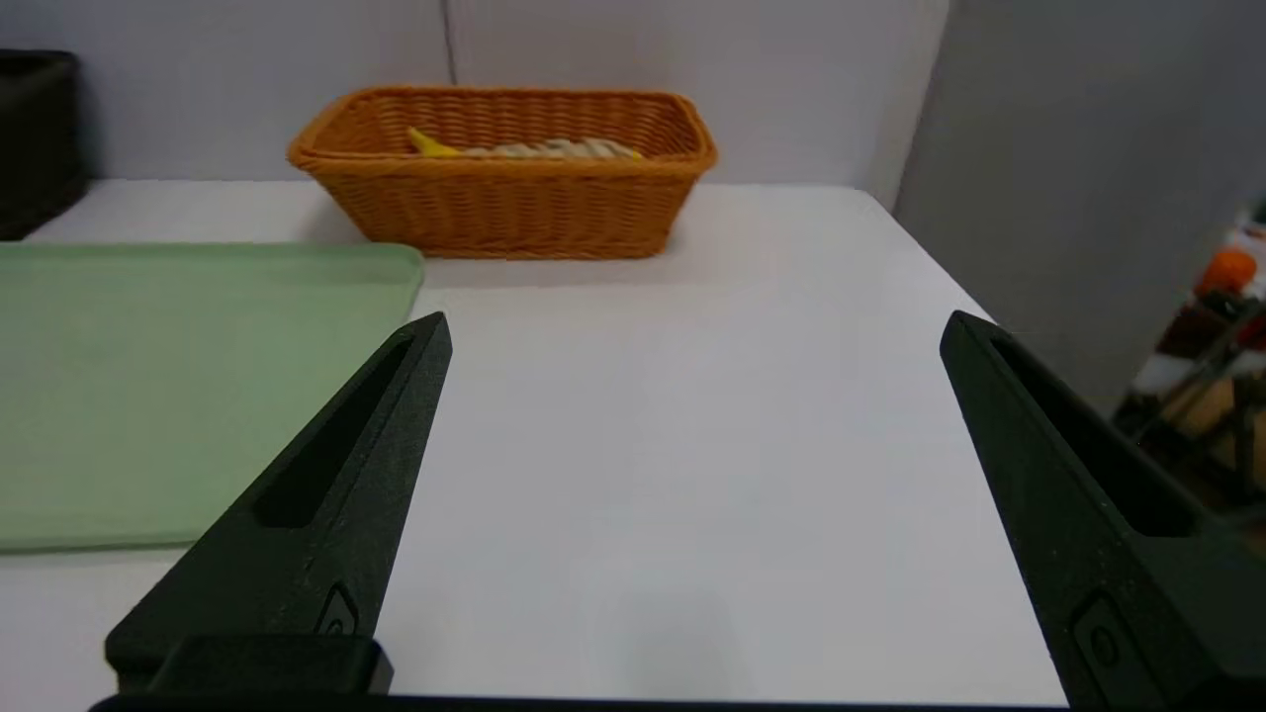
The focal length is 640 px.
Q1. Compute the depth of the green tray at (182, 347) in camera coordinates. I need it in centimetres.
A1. Approximately 37 cm.

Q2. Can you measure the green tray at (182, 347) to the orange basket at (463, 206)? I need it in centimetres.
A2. Best guess: 19 cm.

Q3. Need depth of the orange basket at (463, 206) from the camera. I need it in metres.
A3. That's 0.45 m.

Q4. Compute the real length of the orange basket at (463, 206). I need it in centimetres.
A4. Approximately 25 cm.

